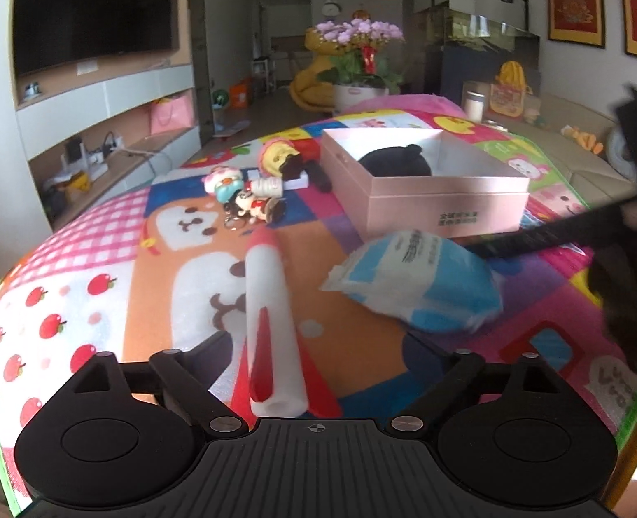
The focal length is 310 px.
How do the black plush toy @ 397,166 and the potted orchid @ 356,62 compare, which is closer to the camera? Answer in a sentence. For the black plush toy @ 397,166 versus the potted orchid @ 356,62, closer to the camera is the black plush toy.
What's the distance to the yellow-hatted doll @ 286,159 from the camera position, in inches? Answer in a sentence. Measured from the camera, the yellow-hatted doll @ 286,159 is 14.1in away.
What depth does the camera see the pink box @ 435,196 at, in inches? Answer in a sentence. In camera coordinates, the pink box @ 435,196 has a depth of 10.3in.
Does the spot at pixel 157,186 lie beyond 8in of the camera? yep
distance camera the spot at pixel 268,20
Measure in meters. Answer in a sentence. The z-distance from the camera to the spot at pixel 268,20 is 4.388m.
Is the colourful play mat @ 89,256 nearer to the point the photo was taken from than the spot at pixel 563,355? nope
